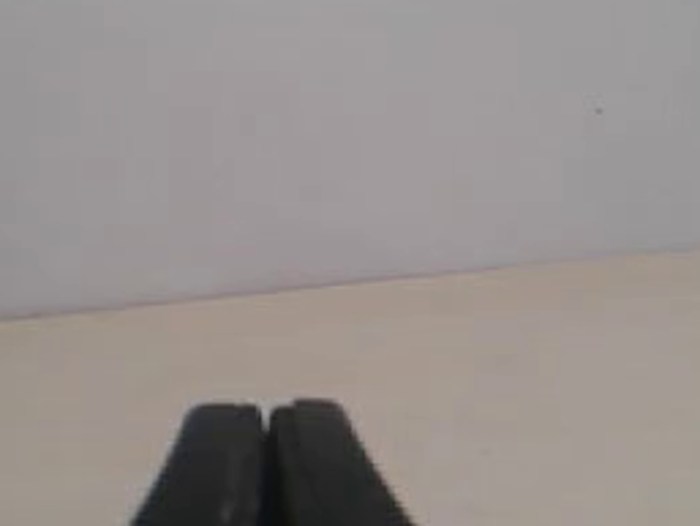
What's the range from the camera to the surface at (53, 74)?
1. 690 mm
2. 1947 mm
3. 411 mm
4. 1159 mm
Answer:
1
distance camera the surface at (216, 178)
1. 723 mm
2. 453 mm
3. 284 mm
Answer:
1
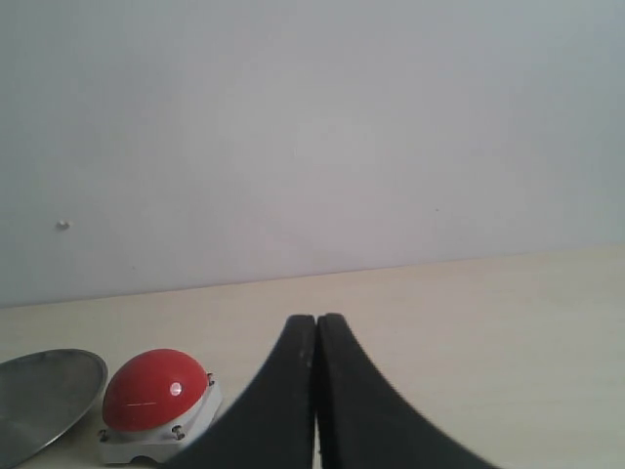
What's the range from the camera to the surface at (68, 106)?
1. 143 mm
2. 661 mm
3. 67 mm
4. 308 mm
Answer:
2
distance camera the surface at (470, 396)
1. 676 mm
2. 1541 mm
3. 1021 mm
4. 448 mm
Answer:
4
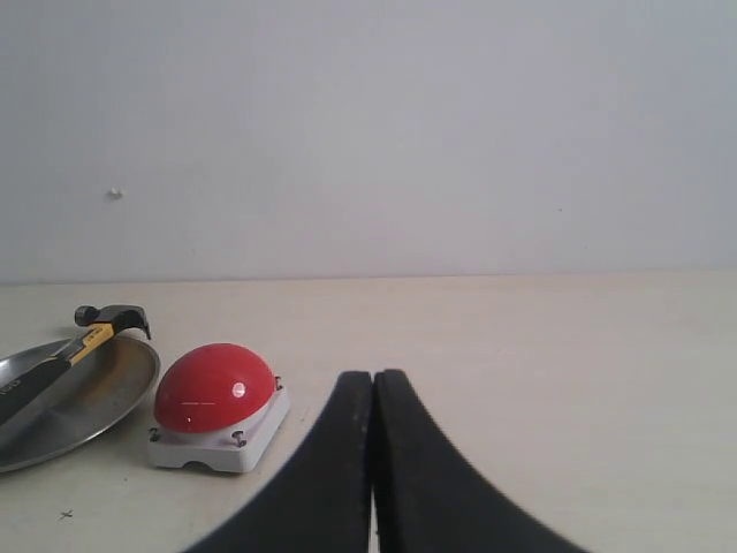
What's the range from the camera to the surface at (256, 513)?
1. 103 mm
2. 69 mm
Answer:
2
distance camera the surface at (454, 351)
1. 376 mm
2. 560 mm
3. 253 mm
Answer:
2
